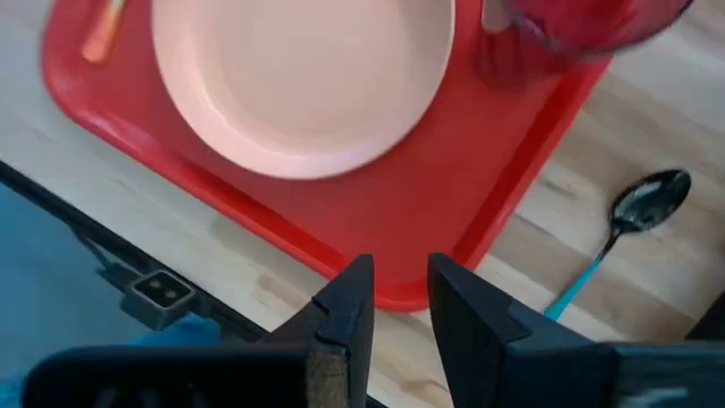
Is the fingertip distance to the spoon near x=646, y=204 shorter than 20 centimetres? Write 1 for yes and 0 for no.
0
Is the fingertip distance to the teal handle near x=568, y=299 shorter than 48 centimetres? Write 1 for yes and 0 for no.
1
